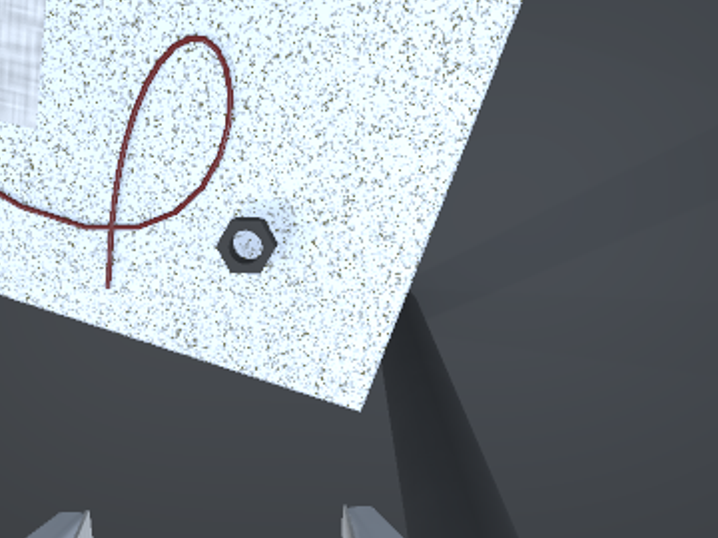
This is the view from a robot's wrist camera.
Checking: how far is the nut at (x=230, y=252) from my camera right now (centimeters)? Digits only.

36.7

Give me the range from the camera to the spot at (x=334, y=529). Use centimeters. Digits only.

134.3

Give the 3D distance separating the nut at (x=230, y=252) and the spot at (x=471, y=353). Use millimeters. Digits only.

962

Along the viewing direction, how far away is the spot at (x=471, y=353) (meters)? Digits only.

1.262

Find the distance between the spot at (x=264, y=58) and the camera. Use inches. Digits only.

14.2

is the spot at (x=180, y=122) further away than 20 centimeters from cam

yep

